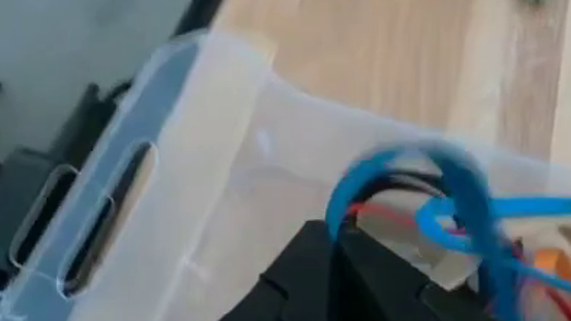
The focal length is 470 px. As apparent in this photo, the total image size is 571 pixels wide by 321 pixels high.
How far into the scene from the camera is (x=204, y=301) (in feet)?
0.651

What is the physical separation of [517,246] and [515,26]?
136 mm

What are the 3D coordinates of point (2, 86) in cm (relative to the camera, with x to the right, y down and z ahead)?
(-78.8, -20.6, 129.2)

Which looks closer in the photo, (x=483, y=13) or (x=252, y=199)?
(x=252, y=199)

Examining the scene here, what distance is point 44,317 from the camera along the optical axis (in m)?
0.194

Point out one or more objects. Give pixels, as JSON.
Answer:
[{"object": "blue rubber band", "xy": [491, 234]}]

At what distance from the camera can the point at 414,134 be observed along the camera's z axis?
22.1 centimetres

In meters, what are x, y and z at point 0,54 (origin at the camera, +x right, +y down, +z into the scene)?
(-0.828, -0.308, 1.349)

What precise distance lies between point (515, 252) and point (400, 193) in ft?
0.135

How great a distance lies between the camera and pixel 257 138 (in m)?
0.230

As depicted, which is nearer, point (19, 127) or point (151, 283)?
point (151, 283)

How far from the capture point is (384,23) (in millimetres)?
251

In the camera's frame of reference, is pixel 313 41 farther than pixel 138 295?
Yes

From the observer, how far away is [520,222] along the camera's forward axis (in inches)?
6.33

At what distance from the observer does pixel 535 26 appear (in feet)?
0.785

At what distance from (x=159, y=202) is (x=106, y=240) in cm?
2.9

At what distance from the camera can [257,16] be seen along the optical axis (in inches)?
10.40

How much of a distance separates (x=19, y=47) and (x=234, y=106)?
1.373 meters
